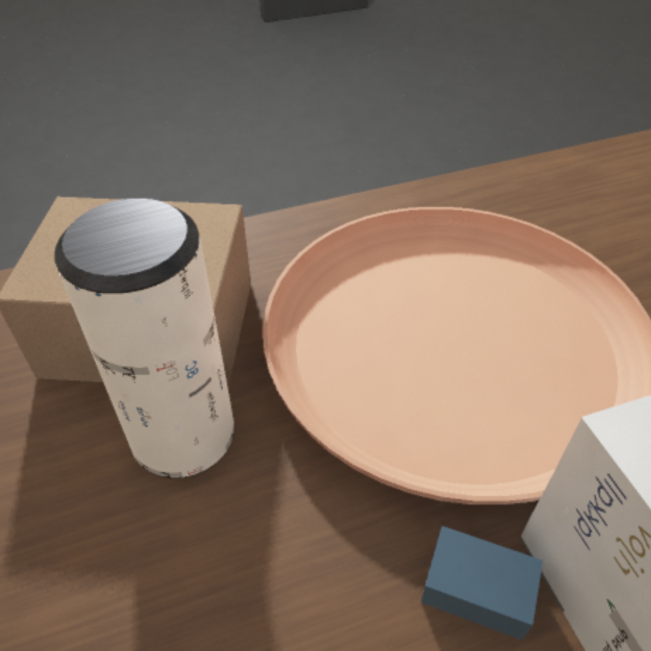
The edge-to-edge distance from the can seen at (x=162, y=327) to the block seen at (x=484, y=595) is 11.2 centimeters.
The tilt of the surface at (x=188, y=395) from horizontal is 90 deg.
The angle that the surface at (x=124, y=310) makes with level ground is 90 deg.
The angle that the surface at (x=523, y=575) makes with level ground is 0 deg.
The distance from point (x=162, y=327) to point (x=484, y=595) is 16.8 centimeters.
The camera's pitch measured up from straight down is 43 deg.
